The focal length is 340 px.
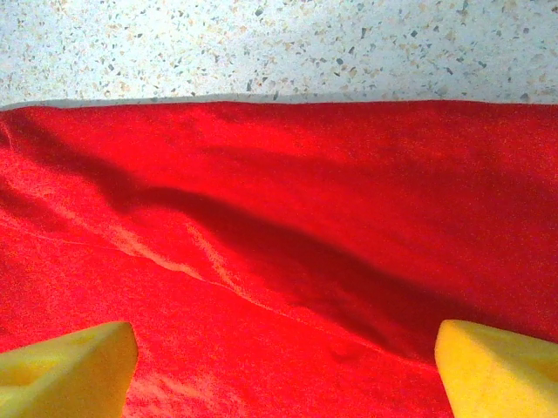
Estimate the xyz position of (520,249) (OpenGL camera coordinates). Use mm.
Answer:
(94, -14, -132)

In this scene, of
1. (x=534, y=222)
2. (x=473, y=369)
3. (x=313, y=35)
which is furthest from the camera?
(x=313, y=35)

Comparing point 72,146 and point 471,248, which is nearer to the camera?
point 471,248

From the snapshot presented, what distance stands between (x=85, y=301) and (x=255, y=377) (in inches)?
5.20

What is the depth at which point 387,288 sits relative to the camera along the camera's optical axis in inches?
5.92

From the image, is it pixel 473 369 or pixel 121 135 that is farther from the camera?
pixel 121 135

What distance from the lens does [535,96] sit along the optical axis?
131 mm

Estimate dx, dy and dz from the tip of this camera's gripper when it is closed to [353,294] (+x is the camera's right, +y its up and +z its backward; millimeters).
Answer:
(32, -2, -61)

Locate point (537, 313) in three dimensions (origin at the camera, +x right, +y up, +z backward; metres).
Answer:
(0.100, -0.039, -0.131)

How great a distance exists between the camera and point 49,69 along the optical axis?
0.230m

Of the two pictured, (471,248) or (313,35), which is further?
(313,35)

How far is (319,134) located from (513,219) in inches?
3.37

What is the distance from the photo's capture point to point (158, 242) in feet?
0.608

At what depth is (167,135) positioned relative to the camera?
0.187 meters

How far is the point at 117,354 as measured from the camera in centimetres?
8.5

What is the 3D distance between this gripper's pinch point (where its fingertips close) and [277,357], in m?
0.097

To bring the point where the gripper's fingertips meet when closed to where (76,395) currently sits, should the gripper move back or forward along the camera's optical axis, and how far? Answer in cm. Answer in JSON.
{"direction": "back", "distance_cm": 2.4}

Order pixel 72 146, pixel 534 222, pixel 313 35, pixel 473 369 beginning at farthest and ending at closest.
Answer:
1. pixel 72 146
2. pixel 313 35
3. pixel 534 222
4. pixel 473 369

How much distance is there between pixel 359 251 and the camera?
155 mm

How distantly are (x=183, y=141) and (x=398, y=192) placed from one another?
0.113 metres

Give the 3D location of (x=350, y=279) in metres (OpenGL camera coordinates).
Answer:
(0.032, -0.031, -0.155)

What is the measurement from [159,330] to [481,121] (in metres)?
0.203

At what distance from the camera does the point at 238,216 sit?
174mm

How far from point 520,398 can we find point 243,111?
0.148 metres

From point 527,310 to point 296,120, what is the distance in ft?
0.404

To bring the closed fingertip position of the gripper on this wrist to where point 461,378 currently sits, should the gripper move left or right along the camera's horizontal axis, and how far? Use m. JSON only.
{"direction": "right", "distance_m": 0.043}

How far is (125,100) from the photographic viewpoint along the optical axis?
0.207m
